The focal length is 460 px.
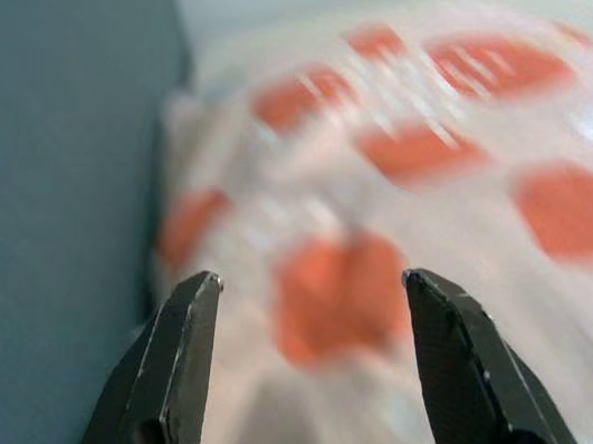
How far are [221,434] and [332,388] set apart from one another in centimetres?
3.8

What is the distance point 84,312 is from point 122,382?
13.8cm

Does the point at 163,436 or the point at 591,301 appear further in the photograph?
the point at 591,301

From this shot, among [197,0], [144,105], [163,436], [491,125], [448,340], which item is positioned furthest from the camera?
[197,0]

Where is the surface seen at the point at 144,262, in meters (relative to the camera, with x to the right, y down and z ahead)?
(-0.101, 0.027, 0.294)

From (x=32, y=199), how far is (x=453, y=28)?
1.005ft

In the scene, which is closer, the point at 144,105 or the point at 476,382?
the point at 476,382

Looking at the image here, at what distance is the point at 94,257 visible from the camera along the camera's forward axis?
215 mm

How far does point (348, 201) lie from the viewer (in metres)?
0.198

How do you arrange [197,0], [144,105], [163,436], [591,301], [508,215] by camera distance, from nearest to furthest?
[163,436], [591,301], [508,215], [144,105], [197,0]

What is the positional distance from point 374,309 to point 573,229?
0.254 feet

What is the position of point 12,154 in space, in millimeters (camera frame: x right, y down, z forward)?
(-103, -25, 160)

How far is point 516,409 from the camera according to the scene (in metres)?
0.068

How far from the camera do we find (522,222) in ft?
0.560

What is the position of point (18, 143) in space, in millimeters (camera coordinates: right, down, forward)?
(-104, -30, 165)

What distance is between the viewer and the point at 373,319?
160 millimetres

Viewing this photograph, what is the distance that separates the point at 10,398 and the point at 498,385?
5.37 inches

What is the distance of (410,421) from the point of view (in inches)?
5.08

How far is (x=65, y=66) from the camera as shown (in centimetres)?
22.2

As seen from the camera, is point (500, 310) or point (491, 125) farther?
point (491, 125)

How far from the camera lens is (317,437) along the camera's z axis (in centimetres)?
13.2

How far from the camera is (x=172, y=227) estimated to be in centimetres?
25.5

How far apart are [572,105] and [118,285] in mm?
248
